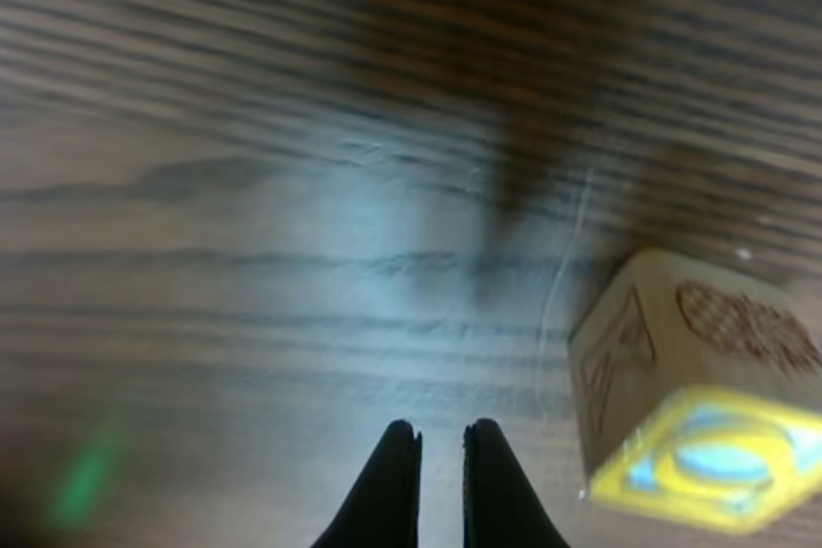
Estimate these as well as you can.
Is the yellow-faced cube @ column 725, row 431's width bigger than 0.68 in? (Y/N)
Y.
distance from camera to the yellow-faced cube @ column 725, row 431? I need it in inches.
2.9 in.
